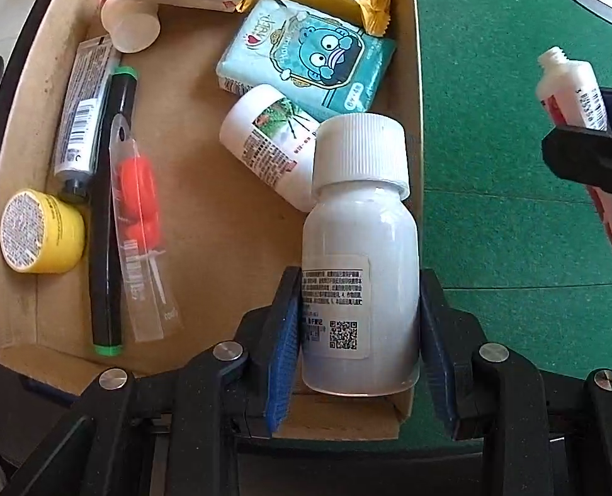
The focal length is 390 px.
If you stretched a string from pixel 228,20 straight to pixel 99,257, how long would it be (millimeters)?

152 mm

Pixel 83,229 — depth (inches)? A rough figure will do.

7 in

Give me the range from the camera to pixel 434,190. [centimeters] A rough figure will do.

19 cm

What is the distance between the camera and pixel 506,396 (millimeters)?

65 mm

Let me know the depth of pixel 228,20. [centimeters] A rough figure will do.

20 cm

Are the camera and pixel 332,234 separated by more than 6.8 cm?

yes

